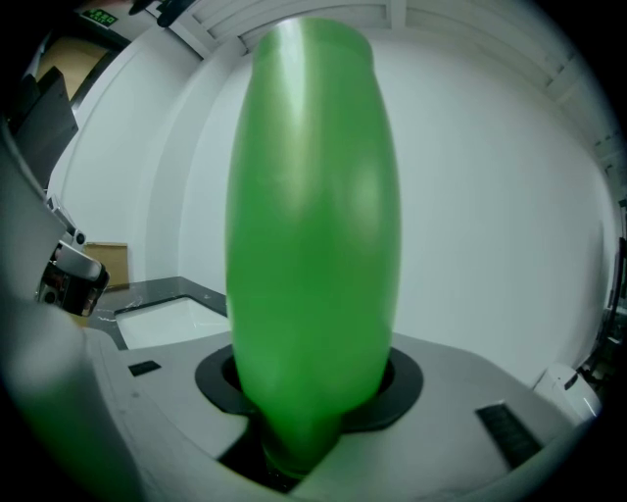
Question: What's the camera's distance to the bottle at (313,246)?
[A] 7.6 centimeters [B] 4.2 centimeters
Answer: [B]

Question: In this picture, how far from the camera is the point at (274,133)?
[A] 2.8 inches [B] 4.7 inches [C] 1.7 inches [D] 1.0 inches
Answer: [C]

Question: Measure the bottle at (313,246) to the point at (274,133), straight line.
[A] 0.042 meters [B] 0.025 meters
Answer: [A]

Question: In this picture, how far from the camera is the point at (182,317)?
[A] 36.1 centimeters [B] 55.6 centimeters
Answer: [A]

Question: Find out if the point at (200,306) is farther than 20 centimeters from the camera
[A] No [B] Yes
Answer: [B]

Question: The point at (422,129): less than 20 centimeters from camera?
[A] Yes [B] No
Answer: [B]

